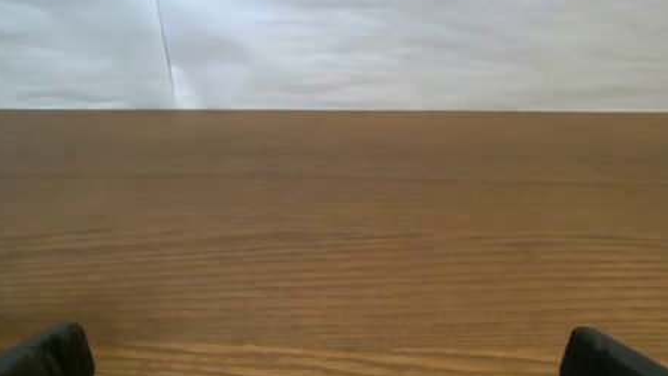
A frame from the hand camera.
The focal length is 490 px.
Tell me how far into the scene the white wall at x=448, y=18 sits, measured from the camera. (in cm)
~58 centimeters
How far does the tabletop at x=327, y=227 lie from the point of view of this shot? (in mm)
~425 millimeters
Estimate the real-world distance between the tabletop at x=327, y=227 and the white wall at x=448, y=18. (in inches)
~12 inches
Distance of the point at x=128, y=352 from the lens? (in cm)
~31 centimeters
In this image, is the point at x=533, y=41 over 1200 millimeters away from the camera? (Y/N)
N
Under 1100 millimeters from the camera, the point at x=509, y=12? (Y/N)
Y
